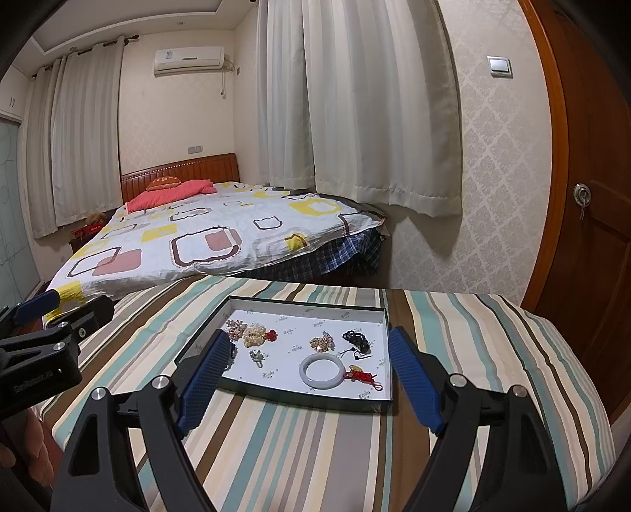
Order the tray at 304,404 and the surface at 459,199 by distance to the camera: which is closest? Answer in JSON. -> {"answer": "tray at 304,404"}
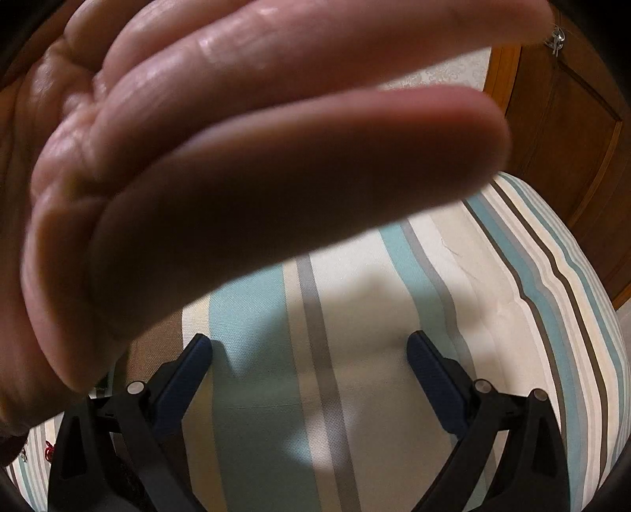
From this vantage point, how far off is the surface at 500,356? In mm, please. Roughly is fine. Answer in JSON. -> {"answer_mm": 99}
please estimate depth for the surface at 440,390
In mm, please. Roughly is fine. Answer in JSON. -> {"answer_mm": 69}
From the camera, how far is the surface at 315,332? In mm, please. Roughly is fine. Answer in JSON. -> {"answer_mm": 115}
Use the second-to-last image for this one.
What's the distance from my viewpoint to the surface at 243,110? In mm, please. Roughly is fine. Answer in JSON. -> {"answer_mm": 2148}
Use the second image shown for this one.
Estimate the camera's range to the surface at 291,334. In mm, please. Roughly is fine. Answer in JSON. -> {"answer_mm": 114}
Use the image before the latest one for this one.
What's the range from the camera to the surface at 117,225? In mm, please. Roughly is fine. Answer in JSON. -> {"answer_mm": 1304}
